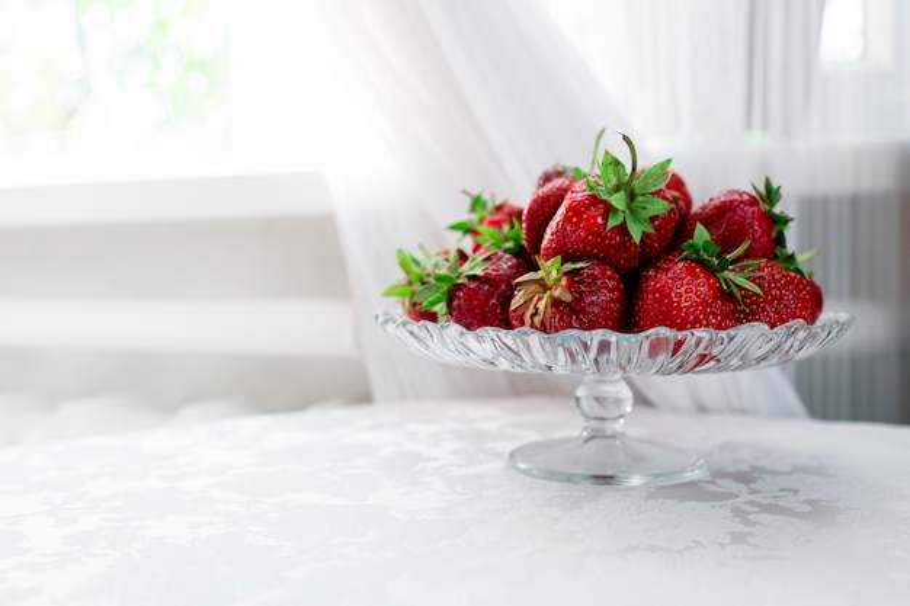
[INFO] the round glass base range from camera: 30.4 inches.
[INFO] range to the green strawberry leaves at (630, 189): 28.6 inches.
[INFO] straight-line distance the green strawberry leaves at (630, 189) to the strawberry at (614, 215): 0.6 inches.
